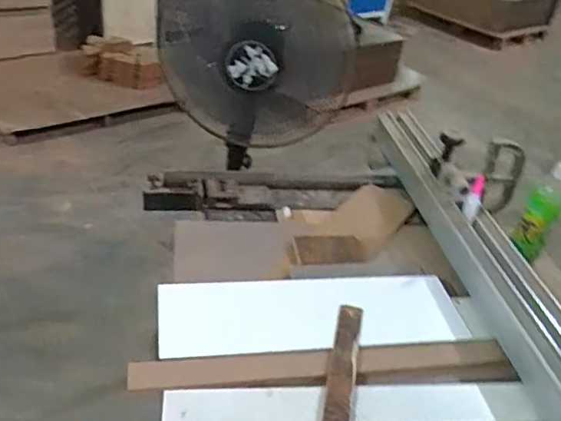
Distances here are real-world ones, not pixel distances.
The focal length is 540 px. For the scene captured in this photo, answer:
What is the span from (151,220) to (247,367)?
156.5cm

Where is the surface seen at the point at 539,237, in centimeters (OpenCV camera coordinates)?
(51.2, 5.2, 107.8)

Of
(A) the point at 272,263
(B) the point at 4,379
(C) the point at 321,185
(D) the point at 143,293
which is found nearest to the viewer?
(A) the point at 272,263

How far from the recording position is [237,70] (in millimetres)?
1136

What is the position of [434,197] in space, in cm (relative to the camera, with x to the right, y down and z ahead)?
(29.9, -2.6, 105.4)

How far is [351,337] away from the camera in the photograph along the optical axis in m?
0.831

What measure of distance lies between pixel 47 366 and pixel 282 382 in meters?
1.196

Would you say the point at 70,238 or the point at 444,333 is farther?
the point at 70,238

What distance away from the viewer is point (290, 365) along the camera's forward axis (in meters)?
0.790

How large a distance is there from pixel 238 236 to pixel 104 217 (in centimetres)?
134.6

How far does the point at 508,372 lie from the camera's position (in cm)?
83.2

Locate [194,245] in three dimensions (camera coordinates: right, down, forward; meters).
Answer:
(-0.168, 0.068, 1.062)

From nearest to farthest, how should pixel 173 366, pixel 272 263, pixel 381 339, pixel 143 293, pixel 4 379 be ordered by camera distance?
pixel 173 366, pixel 381 339, pixel 272 263, pixel 4 379, pixel 143 293

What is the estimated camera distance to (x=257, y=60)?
43.87 inches

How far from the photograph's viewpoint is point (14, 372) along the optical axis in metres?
1.669

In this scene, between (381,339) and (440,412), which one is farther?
(381,339)

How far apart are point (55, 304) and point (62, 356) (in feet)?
1.163

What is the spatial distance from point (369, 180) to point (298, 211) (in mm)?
210

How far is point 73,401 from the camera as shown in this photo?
156.5 centimetres

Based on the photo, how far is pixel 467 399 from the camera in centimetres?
78.1

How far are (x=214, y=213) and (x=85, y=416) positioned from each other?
0.831 meters

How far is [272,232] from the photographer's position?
1.062m

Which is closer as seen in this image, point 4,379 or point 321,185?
point 321,185
